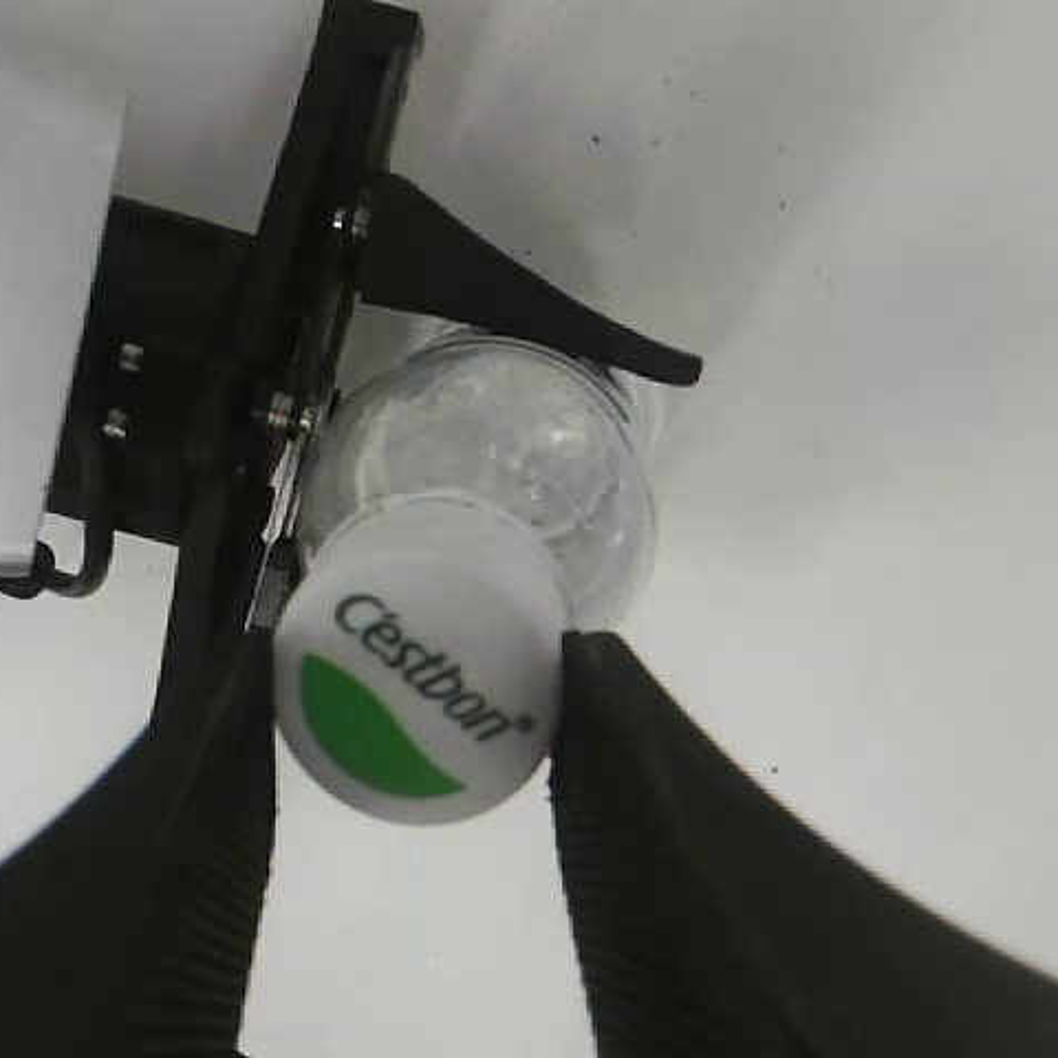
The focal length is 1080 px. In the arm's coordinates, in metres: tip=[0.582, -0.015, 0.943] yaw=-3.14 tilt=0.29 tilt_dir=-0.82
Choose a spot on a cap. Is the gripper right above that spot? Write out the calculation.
Cap: pixel (419, 686)
Going straight down, the gripper lands at: (420, 715)
Error right in the image ≈ 0.001 m
Error up in the image ≈ 0.007 m
Image right, in the arm's axes = (cos(yaw), sin(yaw)) = (cos(-3.14), sin(-3.14)) = (-1.000, -0.002)
Image up, in the arm's axes = (-sin(yaw), cos(yaw)) = (0.002, -1.000)
Move = error right · image right + error up · image up = 0.001 · (-1.000, -0.002) + 0.007 · (0.002, -1.000) = (-0.001, -0.007) m
New position = tip + move = (0.582, -0.015) + (-0.001, -0.007) = (0.581, -0.022) m
Length of the move = √((-0.001)² + (-0.007)²) = 0.007 m
Lined up (within 0.02 m)? 0.007 < 0.02, so yes
